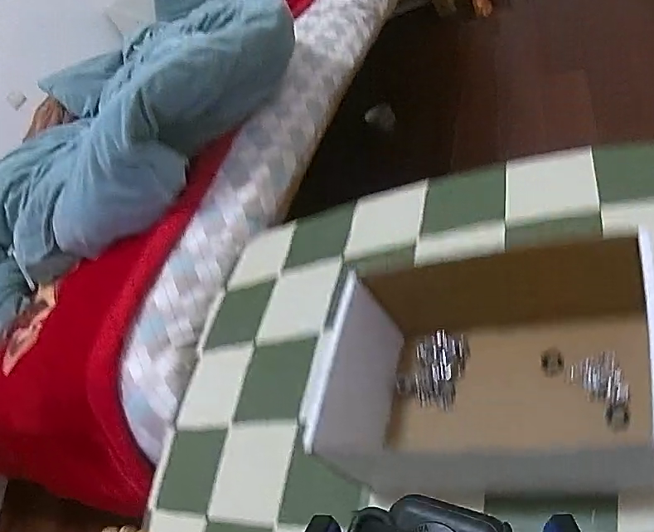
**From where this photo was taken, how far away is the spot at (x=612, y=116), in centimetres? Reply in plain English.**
The spot at (x=612, y=116) sits 107.8 cm from the camera.

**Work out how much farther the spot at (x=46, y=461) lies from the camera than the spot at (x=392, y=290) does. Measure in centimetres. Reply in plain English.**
Along the optical axis, the spot at (x=46, y=461) lies beyond the spot at (x=392, y=290) by 41.1 cm.

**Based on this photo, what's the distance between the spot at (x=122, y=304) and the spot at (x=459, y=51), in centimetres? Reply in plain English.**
Between the spot at (x=122, y=304) and the spot at (x=459, y=51), the distance is 157.9 cm.

